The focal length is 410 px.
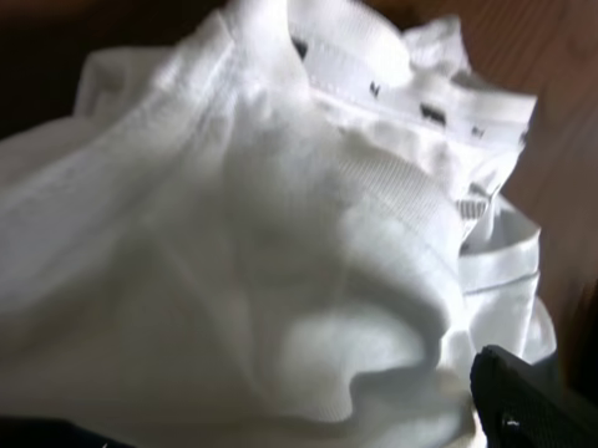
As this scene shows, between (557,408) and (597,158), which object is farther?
(597,158)

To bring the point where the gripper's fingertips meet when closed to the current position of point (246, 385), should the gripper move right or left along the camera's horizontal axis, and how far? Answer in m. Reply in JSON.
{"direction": "left", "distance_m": 0.017}

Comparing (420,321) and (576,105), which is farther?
(576,105)

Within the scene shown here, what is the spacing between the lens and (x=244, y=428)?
0.099 meters

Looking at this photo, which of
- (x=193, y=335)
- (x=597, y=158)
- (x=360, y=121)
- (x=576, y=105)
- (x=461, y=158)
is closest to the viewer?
(x=193, y=335)

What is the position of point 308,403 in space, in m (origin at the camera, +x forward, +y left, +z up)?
(0.100, -0.002, -0.045)

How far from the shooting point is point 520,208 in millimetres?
243

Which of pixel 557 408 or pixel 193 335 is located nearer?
pixel 557 408

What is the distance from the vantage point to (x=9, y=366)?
0.081 meters

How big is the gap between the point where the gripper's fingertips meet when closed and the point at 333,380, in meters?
0.009

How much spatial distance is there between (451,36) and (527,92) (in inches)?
4.67

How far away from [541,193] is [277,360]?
0.797ft

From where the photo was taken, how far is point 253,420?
9.9cm

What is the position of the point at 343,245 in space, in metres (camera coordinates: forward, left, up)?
(0.098, -0.011, -0.005)

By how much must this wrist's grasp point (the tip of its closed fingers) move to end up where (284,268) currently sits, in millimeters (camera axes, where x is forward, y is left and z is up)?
(5, 8, 23)

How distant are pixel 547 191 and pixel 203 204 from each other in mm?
262

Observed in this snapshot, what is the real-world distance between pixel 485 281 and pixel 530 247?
0.086ft

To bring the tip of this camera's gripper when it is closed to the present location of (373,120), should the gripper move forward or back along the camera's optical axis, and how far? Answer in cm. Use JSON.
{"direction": "forward", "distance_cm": 3.4}

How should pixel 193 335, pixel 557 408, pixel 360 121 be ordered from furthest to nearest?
pixel 360 121
pixel 193 335
pixel 557 408

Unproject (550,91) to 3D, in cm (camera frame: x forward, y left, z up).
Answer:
(27.1, -17.6, 9.3)

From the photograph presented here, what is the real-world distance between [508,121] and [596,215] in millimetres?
249

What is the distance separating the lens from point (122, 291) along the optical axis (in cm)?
9.2

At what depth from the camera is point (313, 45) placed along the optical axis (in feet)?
0.384

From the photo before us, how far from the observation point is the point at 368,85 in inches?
5.07

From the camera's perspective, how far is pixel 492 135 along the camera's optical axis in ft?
0.513

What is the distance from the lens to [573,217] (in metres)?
0.303

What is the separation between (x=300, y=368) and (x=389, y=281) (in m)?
0.030
